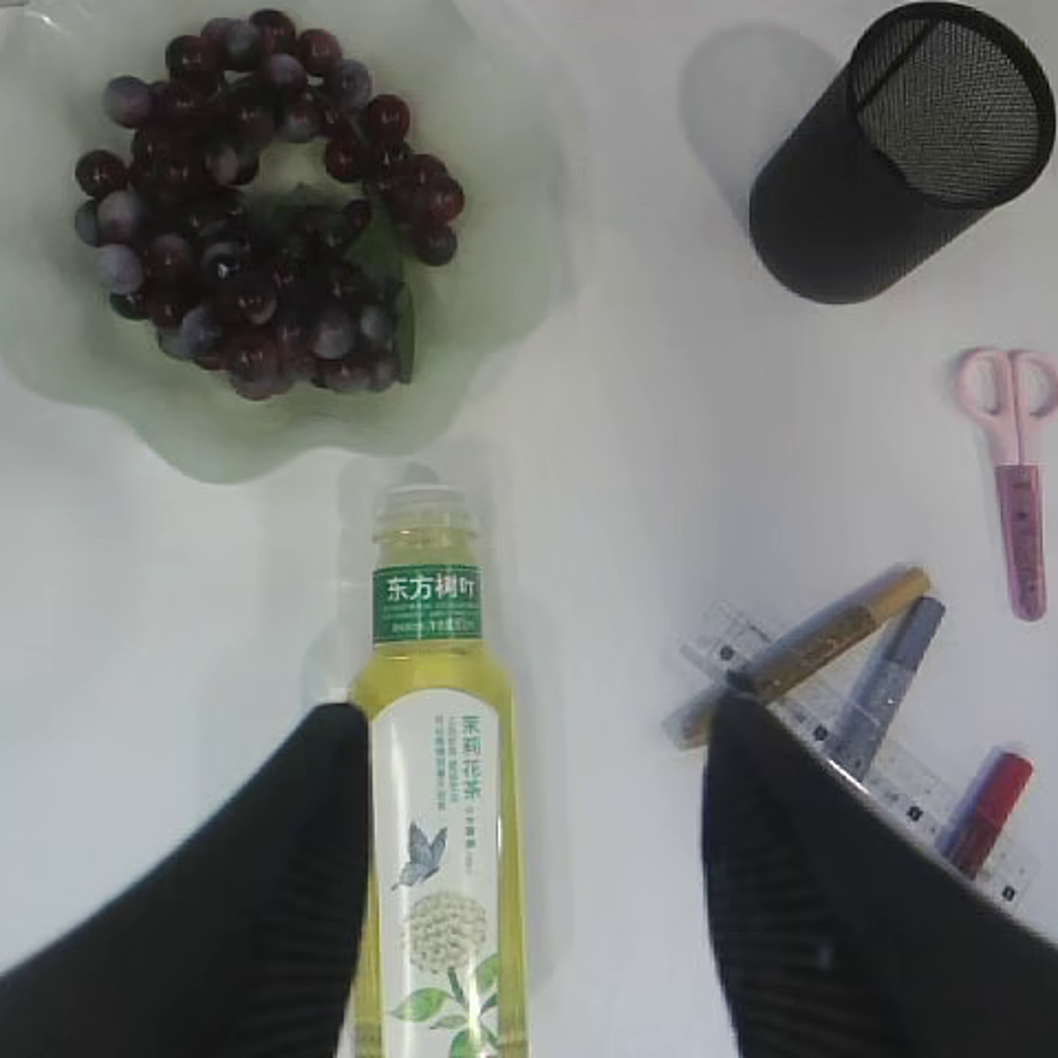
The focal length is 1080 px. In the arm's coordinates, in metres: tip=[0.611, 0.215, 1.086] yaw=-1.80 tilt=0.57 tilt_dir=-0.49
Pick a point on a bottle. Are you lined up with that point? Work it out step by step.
Bottle: at (441, 975)
Going straight down, the gripper lands at: (400, 718)
Offset right in the picture ≈ 0.016 m
Offset up in the picture ≈ -0.082 m
Picture right, in the arm's axes = (cos(yaw), sin(yaw)) = (cos(-1.80), sin(-1.80)) = (-0.227, -0.974)
Picture up, in the arm's axes = (-sin(yaw), cos(yaw)) = (0.974, -0.227)
Move = offset right · picture right + offset up · picture up = 0.016 · (-0.227, -0.974) + (-0.082) · (0.974, -0.227) = (-0.083, 0.003) m
Target = tip + move = (0.611, 0.215) + (-0.083, 0.003) = (0.528, 0.218) m
Length of the move = √((-0.083)² + 0.003²) = 0.083 m
Lined up (within 0.02 m)? 0.083 ≥ 0.02, so no
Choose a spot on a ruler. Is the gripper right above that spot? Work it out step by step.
Ruler: at (898, 783)
Going straight down, the gripper lands at: (400, 718)
Offset right in the picture ≈ 0.208 m
Offset up in the picture ≈ -0.025 m
Picture right, in the arm's axes = (cos(yaw), sin(yaw)) = (cos(-1.80), sin(-1.80)) = (-0.227, -0.974)
Picture up, in the arm's axes = (-sin(yaw), cos(yaw)) = (0.974, -0.227)
Move = offset right · picture right + offset up · picture up = 0.208 · (-0.227, -0.974) + (-0.025) · (0.974, -0.227) = (-0.072, -0.197) m
Target = tip + move = (0.611, 0.215) + (-0.072, -0.197) = (0.539, 0.018) m
Length of the move = √((-0.072)² + (-0.197)²) = 0.210 m
Lined up (within 0.02 m)? 0.210 ≥ 0.02, so no
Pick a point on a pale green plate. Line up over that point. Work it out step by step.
Pale green plate: at (29, 115)
Going straight down, the gripper lands at: (400, 718)
Offset right in the picture ≈ -0.141 m
Offset up in the picture ≈ 0.217 m
Picture right, in the arm's axes = (cos(yaw), sin(yaw)) = (cos(-1.80), sin(-1.80)) = (-0.227, -0.974)
Picture up, in the arm's axes = (-sin(yaw), cos(yaw)) = (0.974, -0.227)
Move = offset right · picture right + offset up · picture up = -0.141 · (-0.227, -0.974) + 0.217 · (0.974, -0.227) = (0.243, 0.088) m
Target = tip + move = (0.611, 0.215) + (0.243, 0.088) = (0.854, 0.303) m
Length of the move = √(0.243² + 0.088²) = 0.258 m
Lined up to begin with (within 0.02 m)? 0.258 ≥ 0.02, so no
